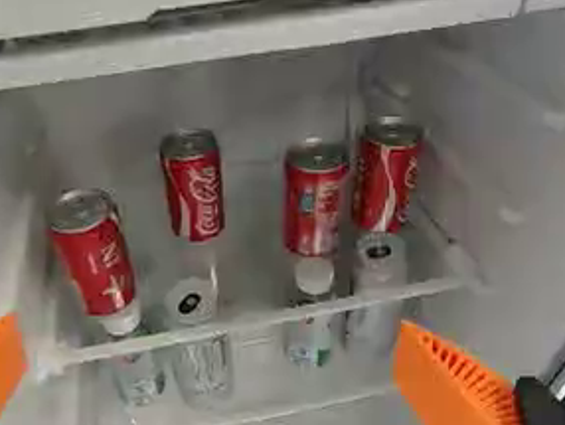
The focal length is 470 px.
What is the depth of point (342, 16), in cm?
25.6
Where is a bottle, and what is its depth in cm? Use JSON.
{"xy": [311, 335], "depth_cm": 52.0}
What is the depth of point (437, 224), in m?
0.477
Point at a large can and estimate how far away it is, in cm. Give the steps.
Pixel: (317, 165)
Edge pixels: (313, 256), (316, 139)
Size in the image = √((316 − 313)² + (256 − 139)²) = 117 px
Physical size ≈ 10.8 cm
Distance = focal length × physical size ÷ size in the image = 470 × 10.8 ÷ 117 = 43.4 cm
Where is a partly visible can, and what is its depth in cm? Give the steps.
Pixel: (188, 151)
Edge pixels: (186, 132), (201, 239)
Size in the image = √((201 − 186)² + (239 − 132)²) = 108 px
Physical size ≈ 10.9 cm
Distance = focal length × physical size ÷ size in the image = 470 × 10.9 ÷ 108 = 47.4 cm
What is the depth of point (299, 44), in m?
0.264
